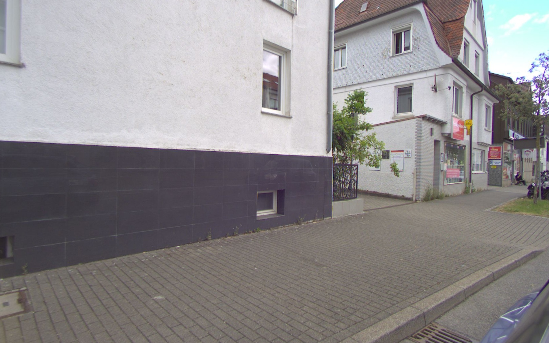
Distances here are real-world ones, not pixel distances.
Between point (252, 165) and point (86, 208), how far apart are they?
9.56 feet

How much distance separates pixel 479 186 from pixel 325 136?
17.0 metres

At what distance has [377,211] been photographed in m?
9.39

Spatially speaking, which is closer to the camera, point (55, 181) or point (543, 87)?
point (55, 181)

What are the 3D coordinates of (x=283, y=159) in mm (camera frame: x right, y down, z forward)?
(183, -248, 6539)

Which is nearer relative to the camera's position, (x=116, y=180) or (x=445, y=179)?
(x=116, y=180)

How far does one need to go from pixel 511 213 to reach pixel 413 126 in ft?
14.9

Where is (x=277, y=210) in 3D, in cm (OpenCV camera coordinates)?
(6, 84, 686)

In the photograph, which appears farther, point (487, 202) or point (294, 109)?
point (487, 202)

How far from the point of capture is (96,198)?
3972mm

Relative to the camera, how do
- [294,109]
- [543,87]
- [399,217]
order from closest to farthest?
[294,109]
[399,217]
[543,87]

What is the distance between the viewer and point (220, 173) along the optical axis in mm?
5382

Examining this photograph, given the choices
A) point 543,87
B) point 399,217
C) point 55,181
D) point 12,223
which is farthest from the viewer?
point 543,87

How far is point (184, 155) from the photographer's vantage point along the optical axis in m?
4.85

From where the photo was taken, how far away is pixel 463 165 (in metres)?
17.3

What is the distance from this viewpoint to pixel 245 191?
5.81 metres

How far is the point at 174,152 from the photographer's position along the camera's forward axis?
4.74 metres

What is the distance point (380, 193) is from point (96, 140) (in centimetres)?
1246

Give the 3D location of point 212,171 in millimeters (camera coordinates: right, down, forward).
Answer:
(-1072, 0, 5248)

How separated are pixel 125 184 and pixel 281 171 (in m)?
3.21

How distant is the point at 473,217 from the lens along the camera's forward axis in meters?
9.11

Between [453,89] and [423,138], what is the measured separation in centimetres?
390

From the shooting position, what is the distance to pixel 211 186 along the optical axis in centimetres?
523
